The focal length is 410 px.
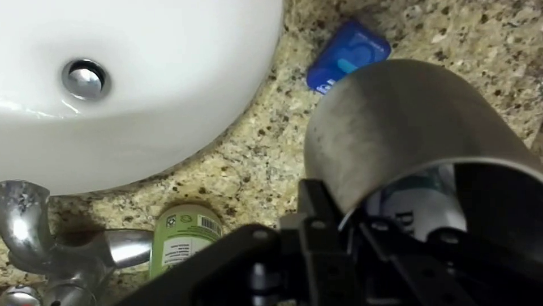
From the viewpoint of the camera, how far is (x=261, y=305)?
12.2 centimetres

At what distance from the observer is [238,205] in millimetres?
408

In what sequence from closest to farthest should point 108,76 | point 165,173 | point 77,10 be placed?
point 77,10 → point 108,76 → point 165,173

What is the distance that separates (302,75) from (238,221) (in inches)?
6.72

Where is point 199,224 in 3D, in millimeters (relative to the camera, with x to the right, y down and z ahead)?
(-65, 65, 373)

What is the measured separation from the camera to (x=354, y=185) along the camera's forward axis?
0.14m

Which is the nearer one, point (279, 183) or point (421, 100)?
point (421, 100)

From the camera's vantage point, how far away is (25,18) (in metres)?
0.28

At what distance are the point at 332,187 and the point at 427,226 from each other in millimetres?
36

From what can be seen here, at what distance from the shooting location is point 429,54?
1.086 feet

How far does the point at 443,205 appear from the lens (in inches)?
6.00

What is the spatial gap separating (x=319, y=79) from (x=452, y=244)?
0.696 ft

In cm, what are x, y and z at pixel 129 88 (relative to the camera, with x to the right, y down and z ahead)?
(-11.3, -5.1, 32.5)

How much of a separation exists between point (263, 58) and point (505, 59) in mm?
194

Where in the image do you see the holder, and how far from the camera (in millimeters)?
(401, 107), 151 millimeters

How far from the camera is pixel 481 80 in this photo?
0.35 m

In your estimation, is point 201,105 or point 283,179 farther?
point 283,179

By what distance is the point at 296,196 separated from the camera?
0.41m
